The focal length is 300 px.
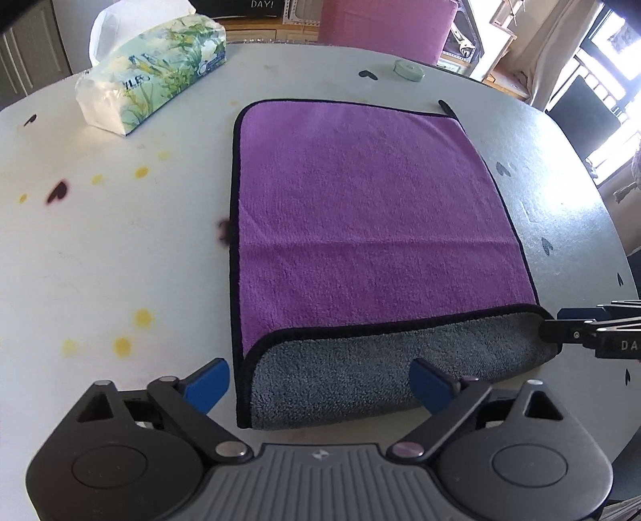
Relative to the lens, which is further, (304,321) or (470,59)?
(470,59)

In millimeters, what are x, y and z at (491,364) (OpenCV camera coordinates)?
(137, 57, 204)

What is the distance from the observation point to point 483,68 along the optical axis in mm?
1542

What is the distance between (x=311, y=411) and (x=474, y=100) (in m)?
0.516

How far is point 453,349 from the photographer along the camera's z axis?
8.12 inches

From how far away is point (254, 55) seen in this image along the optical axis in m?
0.309

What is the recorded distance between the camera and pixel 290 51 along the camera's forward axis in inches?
12.82

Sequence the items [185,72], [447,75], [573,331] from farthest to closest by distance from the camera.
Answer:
[447,75], [185,72], [573,331]

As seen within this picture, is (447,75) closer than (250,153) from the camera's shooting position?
No

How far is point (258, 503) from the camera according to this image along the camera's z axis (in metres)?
0.044

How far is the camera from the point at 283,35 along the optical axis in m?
1.320

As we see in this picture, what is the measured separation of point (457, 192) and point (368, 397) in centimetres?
22.5

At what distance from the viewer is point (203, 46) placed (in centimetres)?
23.1

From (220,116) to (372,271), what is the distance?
0.220 m

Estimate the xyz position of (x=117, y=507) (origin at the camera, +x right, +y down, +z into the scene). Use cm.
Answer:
(-3.8, 4.0, 3.5)

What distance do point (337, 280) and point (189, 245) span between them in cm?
11.4

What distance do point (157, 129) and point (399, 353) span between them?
306 mm

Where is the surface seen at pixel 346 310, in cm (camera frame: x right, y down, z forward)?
(1.9, 1.3, 21.0)

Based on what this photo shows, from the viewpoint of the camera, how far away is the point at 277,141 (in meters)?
0.252

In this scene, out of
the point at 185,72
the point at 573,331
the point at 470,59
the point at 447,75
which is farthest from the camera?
the point at 470,59

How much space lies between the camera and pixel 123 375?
6.67 inches

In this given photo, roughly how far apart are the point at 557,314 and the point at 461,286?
0.428ft
